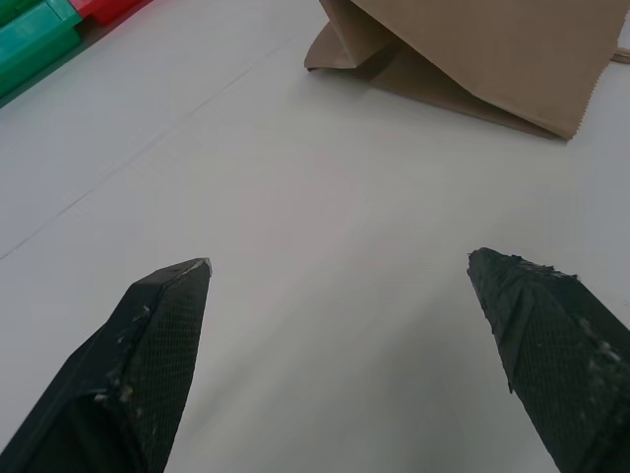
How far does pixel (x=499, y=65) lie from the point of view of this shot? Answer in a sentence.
I'd say 19.3 cm.
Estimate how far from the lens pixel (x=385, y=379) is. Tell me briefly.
Close to 14.0 cm.
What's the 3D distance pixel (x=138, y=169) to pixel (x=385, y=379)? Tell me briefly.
22.5 cm or so.
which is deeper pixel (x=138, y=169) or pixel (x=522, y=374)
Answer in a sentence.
Pixel (x=138, y=169) is further.
